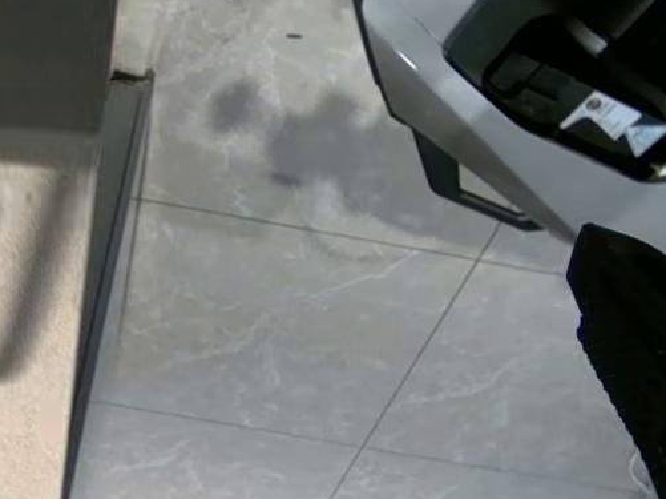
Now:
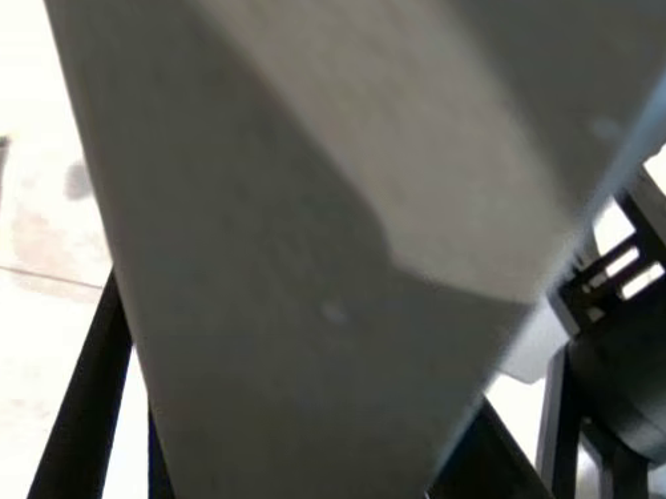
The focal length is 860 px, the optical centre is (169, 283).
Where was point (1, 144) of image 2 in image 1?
[147, 83]
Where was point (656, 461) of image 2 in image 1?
out of view
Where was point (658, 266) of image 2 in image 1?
out of view
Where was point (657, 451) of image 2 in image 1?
out of view
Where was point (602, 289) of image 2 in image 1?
out of view
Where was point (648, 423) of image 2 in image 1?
out of view
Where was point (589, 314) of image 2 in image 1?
out of view
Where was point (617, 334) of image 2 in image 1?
out of view
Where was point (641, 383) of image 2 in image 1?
out of view
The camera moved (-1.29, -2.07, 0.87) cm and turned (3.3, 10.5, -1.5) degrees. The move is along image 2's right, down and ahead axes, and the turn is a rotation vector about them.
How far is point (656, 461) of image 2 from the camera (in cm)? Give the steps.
In image 1: out of view, so can't triangulate
Estimated depth: about 66.3 cm
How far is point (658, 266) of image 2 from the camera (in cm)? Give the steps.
In image 1: out of view, so can't triangulate
Estimated depth: about 69.3 cm
